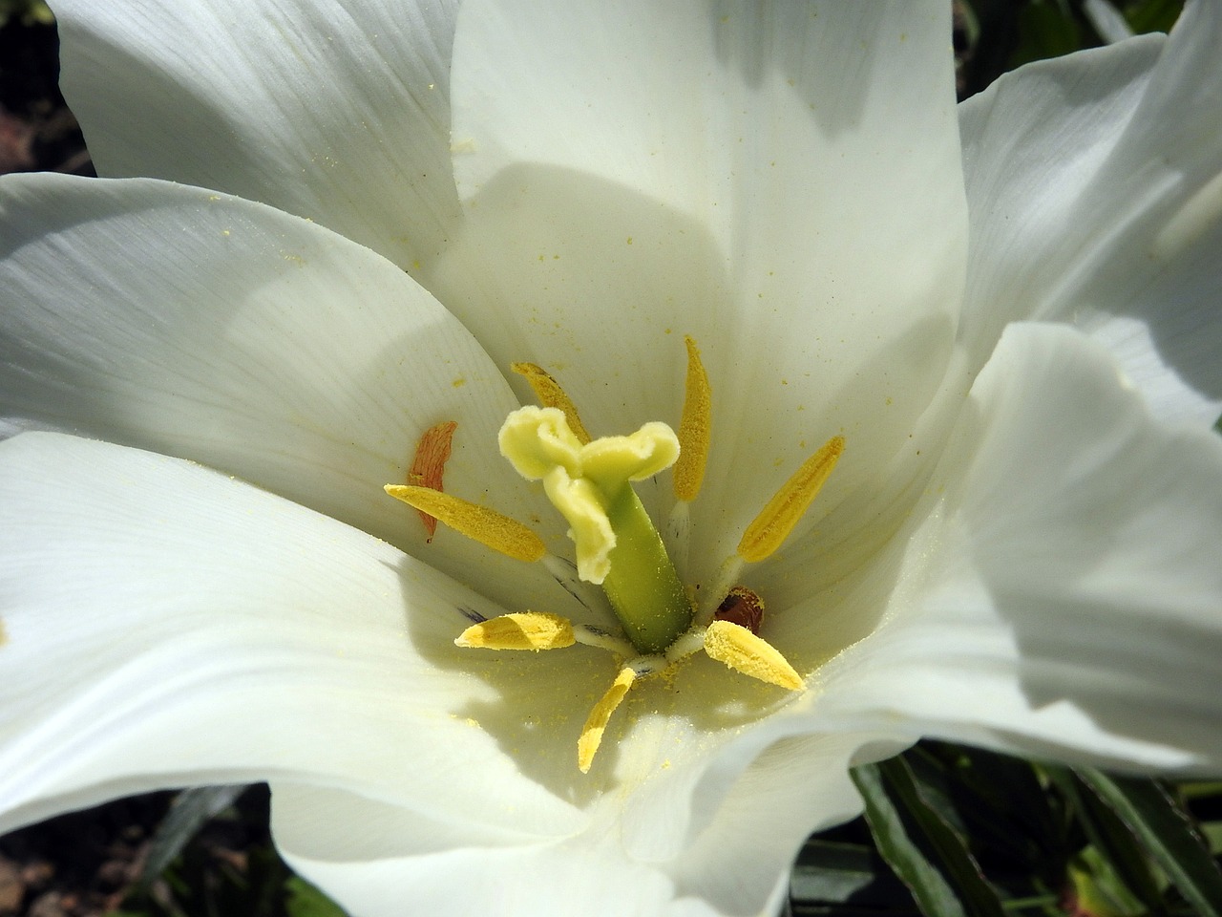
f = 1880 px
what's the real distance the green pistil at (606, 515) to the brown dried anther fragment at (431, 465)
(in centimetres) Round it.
2
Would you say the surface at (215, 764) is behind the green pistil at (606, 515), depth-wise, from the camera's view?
no
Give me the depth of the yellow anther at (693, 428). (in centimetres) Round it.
17
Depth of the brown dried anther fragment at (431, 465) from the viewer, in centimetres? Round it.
17
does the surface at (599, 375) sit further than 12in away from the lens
no
